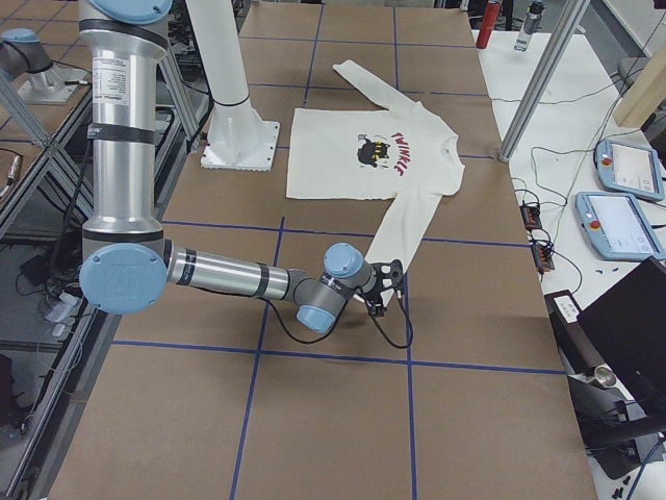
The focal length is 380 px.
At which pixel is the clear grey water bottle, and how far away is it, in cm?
(532, 20), 195.8 cm
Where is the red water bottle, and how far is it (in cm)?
(490, 17), 196.9 cm
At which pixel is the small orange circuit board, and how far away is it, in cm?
(530, 213), 138.7 cm
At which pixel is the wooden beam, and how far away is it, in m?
(646, 95), 1.591 m
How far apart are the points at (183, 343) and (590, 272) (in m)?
1.303
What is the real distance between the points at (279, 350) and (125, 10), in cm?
79.8
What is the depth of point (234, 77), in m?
1.201
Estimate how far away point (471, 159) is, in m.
1.450
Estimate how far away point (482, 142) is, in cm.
150.9
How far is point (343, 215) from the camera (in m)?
1.293
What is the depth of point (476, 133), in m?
1.538
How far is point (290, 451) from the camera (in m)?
0.891
